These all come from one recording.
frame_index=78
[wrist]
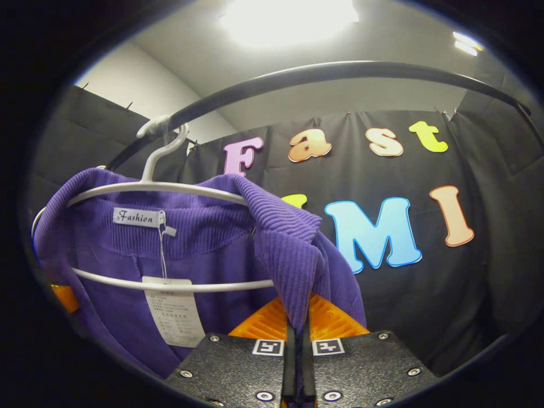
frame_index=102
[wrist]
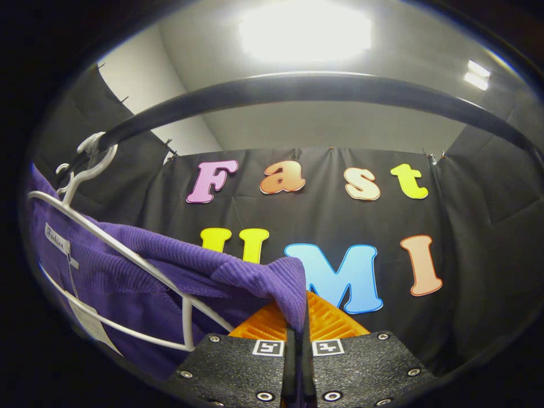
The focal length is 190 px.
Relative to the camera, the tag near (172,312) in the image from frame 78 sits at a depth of 114 mm.
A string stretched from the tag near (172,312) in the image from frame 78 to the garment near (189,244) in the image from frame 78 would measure 75 mm.
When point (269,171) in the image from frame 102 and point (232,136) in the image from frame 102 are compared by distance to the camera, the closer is point (269,171) in the image from frame 102.
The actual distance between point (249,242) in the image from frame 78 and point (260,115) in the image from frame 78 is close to 2766 mm.
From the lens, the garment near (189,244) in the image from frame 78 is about 147 mm away.
